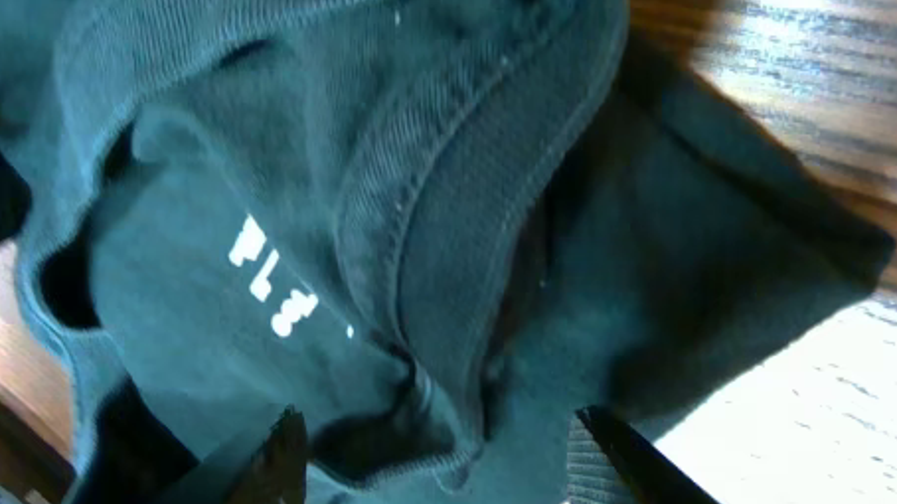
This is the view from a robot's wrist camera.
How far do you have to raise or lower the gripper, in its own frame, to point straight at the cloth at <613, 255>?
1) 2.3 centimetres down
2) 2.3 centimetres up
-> 2) 2.3 centimetres up
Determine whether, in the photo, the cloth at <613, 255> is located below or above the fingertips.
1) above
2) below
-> 1) above
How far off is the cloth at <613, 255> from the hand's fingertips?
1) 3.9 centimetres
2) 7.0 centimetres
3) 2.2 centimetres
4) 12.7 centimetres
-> 1) 3.9 centimetres
